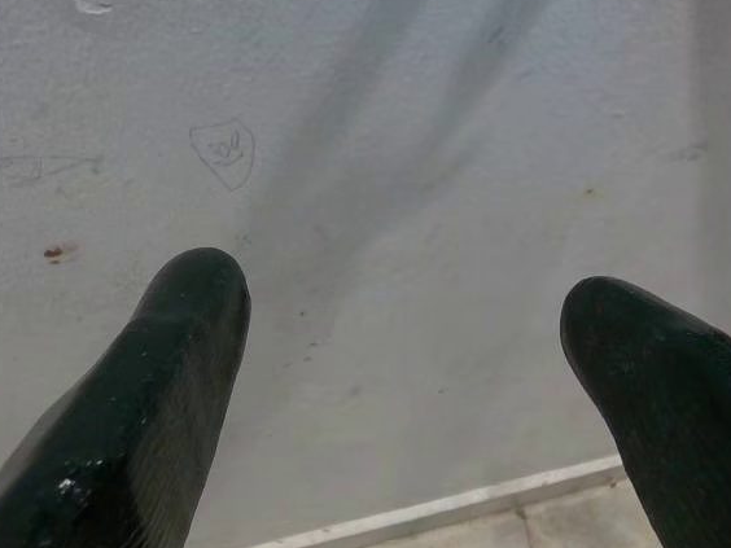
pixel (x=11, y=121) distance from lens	9.7 inches.
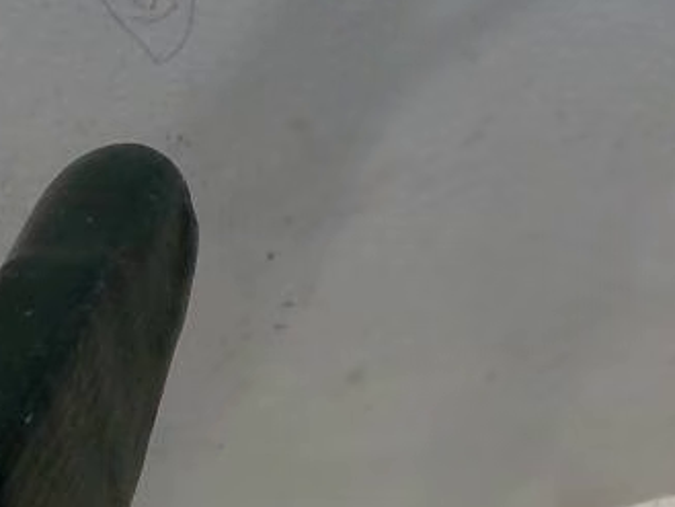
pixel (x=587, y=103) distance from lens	14.5 inches.
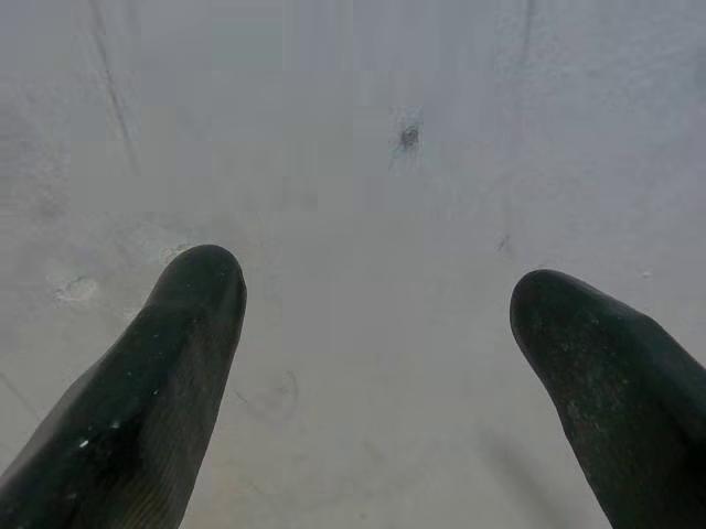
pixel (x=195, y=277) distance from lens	3.4 inches.
